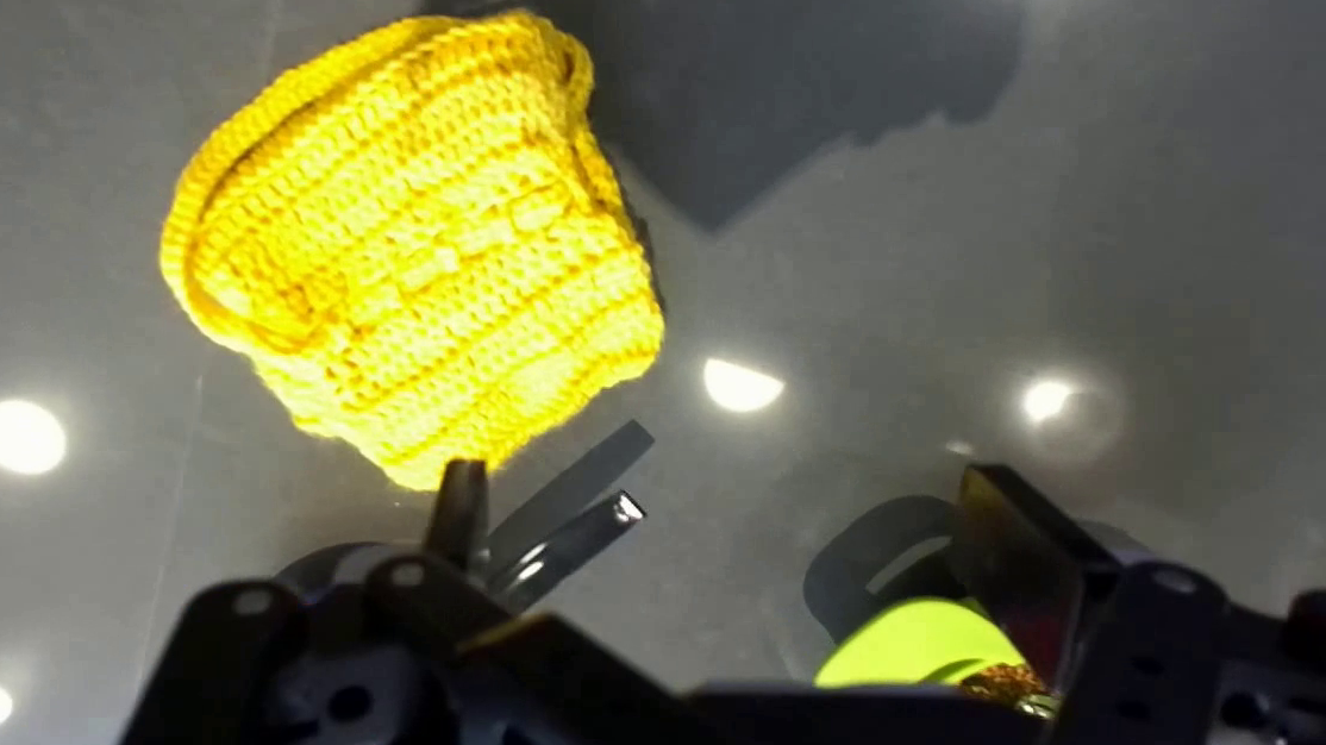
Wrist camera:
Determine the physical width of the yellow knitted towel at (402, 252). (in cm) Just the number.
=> 16
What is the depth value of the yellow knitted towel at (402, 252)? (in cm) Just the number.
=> 34
